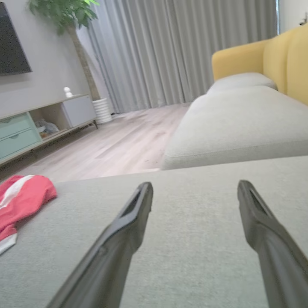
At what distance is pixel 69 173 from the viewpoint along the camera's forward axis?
1.75 metres

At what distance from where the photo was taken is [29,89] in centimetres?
269.8

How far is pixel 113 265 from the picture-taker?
68 mm

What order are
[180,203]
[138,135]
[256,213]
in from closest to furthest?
[256,213]
[180,203]
[138,135]

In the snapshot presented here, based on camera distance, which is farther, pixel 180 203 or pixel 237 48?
pixel 237 48

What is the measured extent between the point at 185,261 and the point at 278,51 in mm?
1735

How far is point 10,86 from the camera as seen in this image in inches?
98.69

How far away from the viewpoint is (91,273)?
0.208 feet

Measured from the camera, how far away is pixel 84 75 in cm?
353.8

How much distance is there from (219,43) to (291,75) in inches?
92.10

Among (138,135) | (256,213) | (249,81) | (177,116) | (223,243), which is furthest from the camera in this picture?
(177,116)

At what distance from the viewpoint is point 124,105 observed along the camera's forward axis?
4107mm

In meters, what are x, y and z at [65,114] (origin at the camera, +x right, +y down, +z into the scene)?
(-1.022, -0.462, 2.738)

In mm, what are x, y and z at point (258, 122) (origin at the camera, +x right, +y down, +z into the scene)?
(326, -99, 626)

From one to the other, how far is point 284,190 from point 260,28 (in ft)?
11.60

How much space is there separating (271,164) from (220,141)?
10.10 inches

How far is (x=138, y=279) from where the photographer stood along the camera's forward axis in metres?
0.21

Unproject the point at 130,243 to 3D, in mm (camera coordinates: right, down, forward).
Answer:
(-9, 34, 81)

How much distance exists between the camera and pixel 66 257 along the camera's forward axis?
27.4 centimetres

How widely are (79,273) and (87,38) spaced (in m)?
4.27

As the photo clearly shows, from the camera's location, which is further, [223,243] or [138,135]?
[138,135]

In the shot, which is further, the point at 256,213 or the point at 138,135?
the point at 138,135

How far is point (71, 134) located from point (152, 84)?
5.096 ft
